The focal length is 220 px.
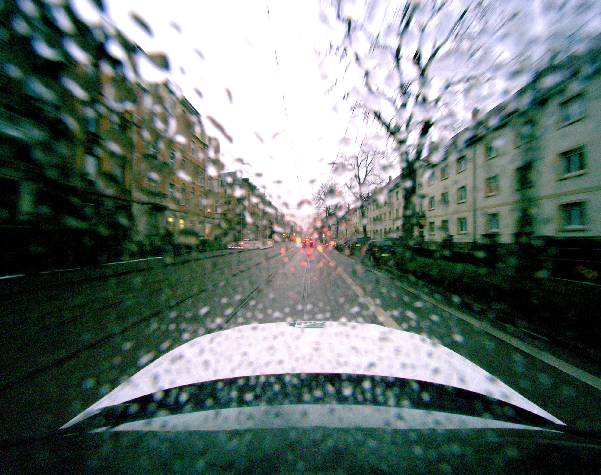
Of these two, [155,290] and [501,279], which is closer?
[501,279]

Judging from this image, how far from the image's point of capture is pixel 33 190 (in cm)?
1234

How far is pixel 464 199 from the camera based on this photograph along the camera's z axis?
21.8 metres

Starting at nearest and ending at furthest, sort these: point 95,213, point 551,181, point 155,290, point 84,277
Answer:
point 155,290 < point 84,277 < point 551,181 < point 95,213

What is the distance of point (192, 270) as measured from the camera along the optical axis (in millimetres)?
10492

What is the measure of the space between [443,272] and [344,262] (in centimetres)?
785

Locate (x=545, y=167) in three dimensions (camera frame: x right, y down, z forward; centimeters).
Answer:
(1516, -425, 1417)

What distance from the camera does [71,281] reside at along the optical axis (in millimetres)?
8118

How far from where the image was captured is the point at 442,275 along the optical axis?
6956mm

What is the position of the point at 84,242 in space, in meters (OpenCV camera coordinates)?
(-10.85, 0.28, 11.10)

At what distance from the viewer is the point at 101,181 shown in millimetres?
18372

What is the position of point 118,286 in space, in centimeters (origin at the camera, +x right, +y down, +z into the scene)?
(-578, 154, 697)

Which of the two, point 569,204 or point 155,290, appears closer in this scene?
point 155,290

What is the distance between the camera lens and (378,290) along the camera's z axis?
6.85 meters

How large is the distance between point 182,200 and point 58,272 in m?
23.6

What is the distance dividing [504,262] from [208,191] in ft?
126

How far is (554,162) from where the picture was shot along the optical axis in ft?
44.6

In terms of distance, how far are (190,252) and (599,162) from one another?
28085 millimetres

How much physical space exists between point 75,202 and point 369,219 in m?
52.3

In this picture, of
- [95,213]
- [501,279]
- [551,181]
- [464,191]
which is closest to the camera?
[501,279]

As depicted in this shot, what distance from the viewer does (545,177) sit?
46.5 ft

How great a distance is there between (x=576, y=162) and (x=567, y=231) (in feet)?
12.5

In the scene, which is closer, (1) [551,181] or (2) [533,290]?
(2) [533,290]
